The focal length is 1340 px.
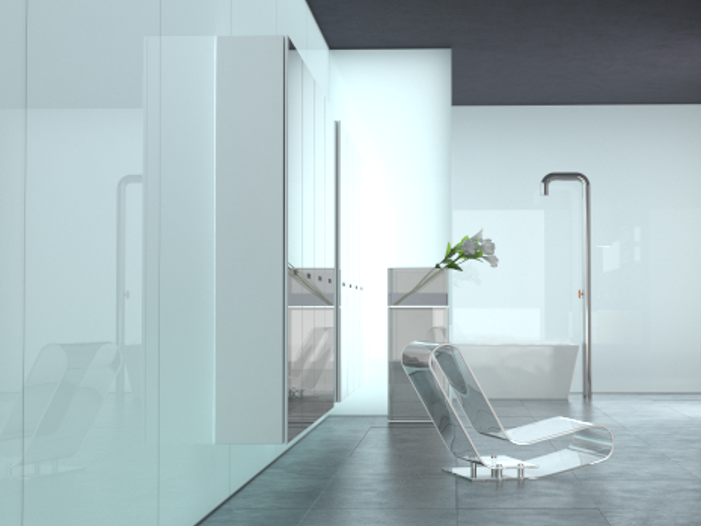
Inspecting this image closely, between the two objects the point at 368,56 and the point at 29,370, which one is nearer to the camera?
the point at 29,370

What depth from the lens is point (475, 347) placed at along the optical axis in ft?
53.2

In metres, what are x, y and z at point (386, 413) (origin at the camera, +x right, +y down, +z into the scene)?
(0.37, 1.54, 13.64)

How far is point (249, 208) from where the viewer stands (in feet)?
23.9

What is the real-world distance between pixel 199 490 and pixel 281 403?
2.23 feet

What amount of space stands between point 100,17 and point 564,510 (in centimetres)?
375

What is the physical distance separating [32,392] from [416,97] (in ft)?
32.6

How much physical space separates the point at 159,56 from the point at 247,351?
193 centimetres

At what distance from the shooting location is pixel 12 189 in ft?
13.1

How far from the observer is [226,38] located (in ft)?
24.0

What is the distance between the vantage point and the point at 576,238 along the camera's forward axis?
17341mm

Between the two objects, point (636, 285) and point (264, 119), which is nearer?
point (264, 119)

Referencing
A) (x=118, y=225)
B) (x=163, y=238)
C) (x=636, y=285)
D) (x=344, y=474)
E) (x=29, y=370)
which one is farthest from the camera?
(x=636, y=285)

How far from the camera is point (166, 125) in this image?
608 cm

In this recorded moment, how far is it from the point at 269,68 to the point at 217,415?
6.23 feet

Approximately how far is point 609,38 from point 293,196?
6695mm

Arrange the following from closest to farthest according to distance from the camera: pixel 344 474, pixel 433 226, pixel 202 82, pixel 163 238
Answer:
pixel 163 238
pixel 202 82
pixel 344 474
pixel 433 226

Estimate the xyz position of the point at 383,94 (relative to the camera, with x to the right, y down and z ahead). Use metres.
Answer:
(0.34, -1.74, 13.75)

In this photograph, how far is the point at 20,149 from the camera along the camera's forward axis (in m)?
4.06

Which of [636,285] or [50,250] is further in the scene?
[636,285]

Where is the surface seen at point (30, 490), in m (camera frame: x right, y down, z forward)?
(-0.98, 0.70, 4.15)

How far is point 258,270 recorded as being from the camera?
7.25m

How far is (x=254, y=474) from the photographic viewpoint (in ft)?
28.4
